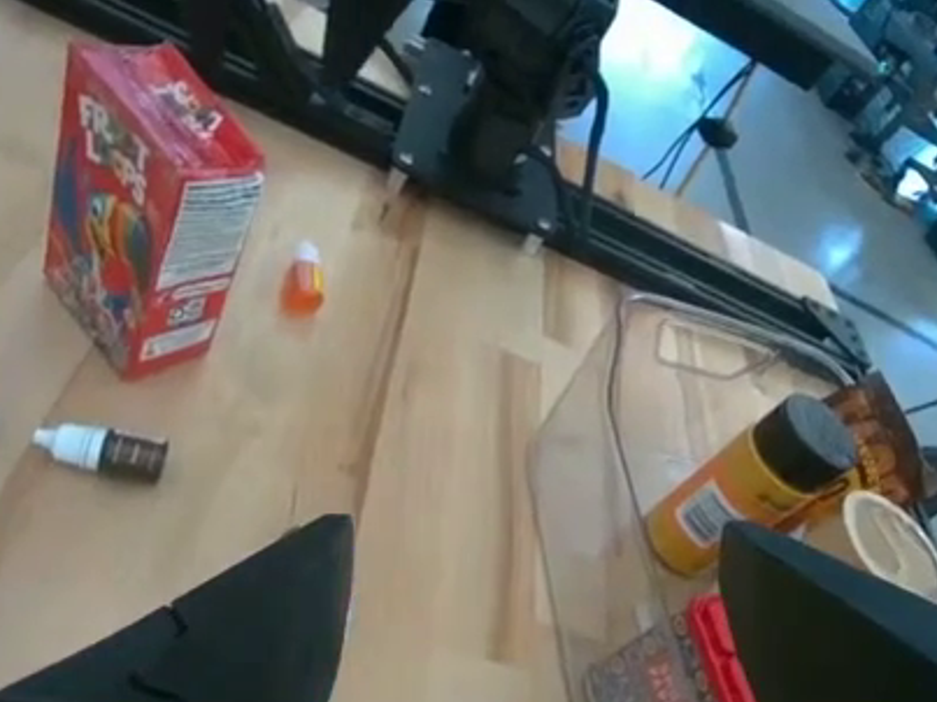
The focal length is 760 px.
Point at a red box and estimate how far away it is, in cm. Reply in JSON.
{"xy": [156, 182], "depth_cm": 27.1}
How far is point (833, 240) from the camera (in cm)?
333.4
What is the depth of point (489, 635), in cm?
34.4
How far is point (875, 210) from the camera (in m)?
3.865
